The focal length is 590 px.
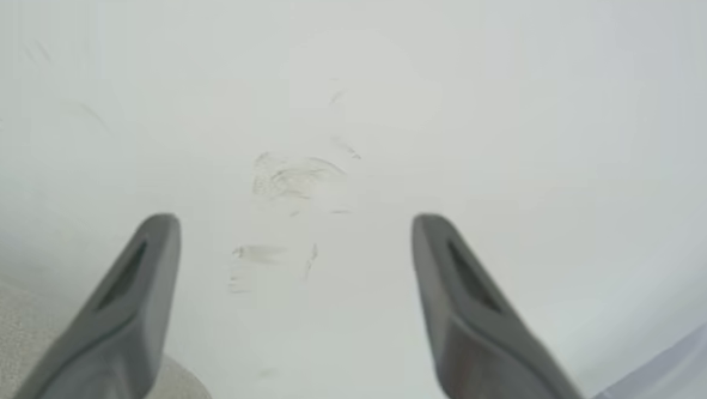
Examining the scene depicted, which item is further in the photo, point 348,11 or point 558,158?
point 558,158

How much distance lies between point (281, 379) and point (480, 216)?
0.292 meters

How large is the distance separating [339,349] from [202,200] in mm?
245

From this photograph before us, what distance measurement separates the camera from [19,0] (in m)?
0.407

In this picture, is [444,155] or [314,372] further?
[314,372]

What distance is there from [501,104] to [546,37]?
6.4cm

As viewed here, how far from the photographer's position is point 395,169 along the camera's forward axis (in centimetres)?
54.2

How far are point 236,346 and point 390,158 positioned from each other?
10.72 inches

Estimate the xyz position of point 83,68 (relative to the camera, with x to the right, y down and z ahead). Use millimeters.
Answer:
(-215, -104, 443)

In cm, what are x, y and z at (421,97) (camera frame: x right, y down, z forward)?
(5.6, -8.8, 50.9)

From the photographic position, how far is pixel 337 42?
0.470 metres

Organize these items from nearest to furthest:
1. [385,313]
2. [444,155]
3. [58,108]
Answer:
[58,108]
[444,155]
[385,313]

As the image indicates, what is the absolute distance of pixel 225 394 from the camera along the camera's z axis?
668 millimetres

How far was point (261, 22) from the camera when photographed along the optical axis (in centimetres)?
45.0

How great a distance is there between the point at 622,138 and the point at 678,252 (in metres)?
0.168

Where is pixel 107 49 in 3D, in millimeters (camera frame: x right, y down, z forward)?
(-193, -118, 438)

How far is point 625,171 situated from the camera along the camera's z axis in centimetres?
58.0

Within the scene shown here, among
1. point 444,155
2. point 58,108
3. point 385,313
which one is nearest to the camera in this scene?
point 58,108

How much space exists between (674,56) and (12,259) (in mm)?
619

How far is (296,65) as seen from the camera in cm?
47.4

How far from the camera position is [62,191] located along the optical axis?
19.47 inches

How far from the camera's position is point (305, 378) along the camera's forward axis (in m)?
0.674
